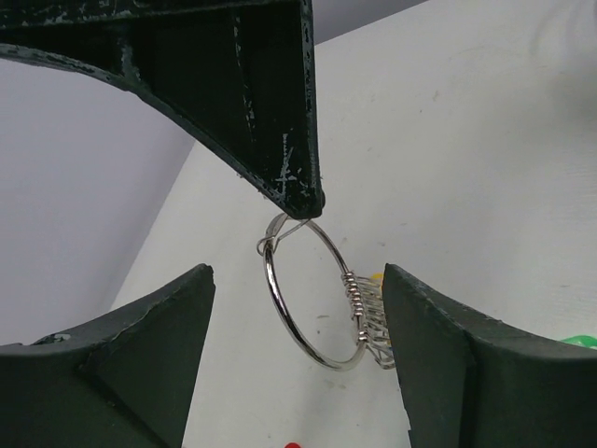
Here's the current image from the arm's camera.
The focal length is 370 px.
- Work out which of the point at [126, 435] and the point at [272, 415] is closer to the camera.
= point at [126, 435]
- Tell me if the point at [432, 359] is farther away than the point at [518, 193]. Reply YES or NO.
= NO.
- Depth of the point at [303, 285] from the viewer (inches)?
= 16.5
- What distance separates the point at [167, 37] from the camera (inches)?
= 4.7
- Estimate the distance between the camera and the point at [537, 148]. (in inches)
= 13.0
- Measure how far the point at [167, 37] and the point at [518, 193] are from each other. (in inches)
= 12.4
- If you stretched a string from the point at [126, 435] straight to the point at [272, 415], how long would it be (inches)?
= 12.6
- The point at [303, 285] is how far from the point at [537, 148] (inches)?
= 10.6
